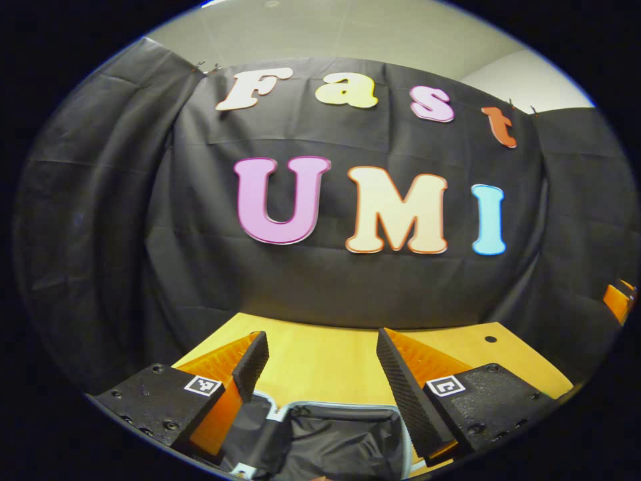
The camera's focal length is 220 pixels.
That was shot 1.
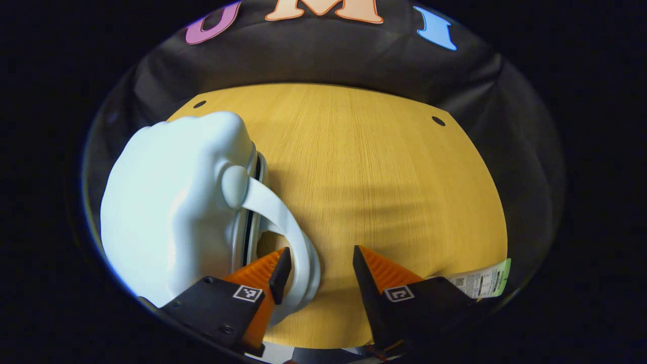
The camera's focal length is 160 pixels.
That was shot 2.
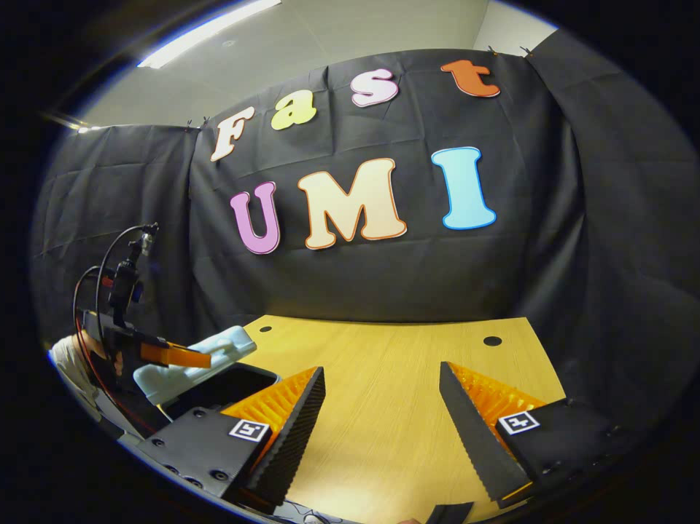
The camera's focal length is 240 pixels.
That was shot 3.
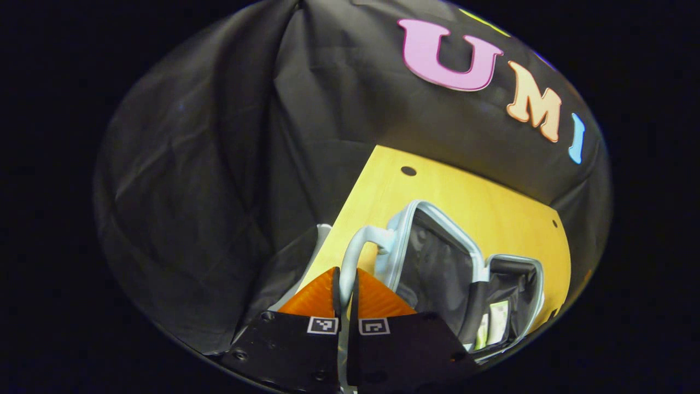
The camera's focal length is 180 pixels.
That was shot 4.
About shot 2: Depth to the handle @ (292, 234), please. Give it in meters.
0.136 meters from the camera.

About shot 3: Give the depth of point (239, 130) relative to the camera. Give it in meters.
I'd say 0.915 meters.

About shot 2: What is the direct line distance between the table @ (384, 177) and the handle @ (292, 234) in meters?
Best guess: 0.203 meters.

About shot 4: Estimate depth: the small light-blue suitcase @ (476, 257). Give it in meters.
Approximately 0.257 meters.

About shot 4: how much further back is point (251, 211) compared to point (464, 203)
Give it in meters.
Close to 0.113 meters.

